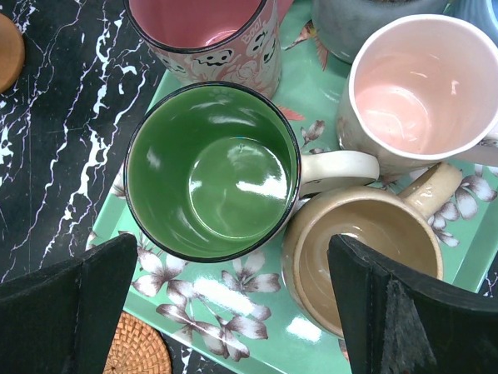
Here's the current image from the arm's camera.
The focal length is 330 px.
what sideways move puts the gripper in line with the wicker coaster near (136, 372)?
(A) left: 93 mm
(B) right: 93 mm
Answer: (A)
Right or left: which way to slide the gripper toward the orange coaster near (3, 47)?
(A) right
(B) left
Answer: (B)
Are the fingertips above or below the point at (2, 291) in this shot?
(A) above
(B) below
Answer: (A)
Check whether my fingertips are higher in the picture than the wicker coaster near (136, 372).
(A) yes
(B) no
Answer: (A)
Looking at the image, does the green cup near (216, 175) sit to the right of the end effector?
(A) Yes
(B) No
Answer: (B)
